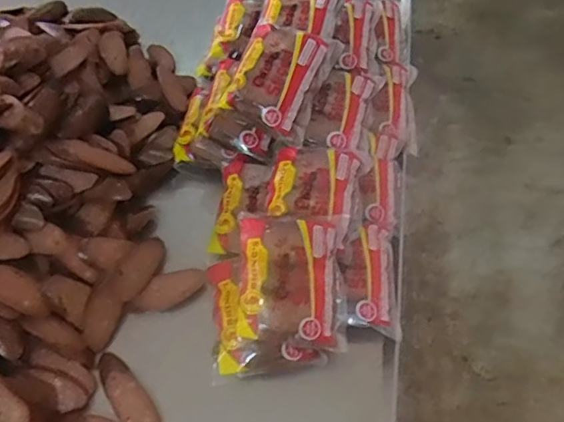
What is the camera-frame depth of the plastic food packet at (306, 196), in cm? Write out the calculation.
Edges: (353, 152), (336, 244)
Real size across the line of sight ≈ 10.8 cm
Size in pixels = √((353 - 336)² + (244 - 152)²) = 94 px
Focal length ≈ 530 px
Distance = focal length × real size / size in pixels = 530 × 10.8 / 94 = 60.9 cm
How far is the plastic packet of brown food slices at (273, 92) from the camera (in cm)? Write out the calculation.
Edges: (320, 36), (276, 139)
Real size across the line of sight ≈ 13.6 cm
Size in pixels = √((320 - 276)² + (139 - 36)²) = 112 px
Distance = focal length × real size / size in pixels = 530 × 13.6 / 112 = 64.4 cm
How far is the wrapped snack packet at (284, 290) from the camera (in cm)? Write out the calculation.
Edges: (298, 219), (298, 345)
Real size across the line of sight ≈ 13.2 cm
Size in pixels = 345 - 219 = 126 px
Distance = focal length × real size / size in pixels = 530 × 13.2 / 126 = 55.5 cm
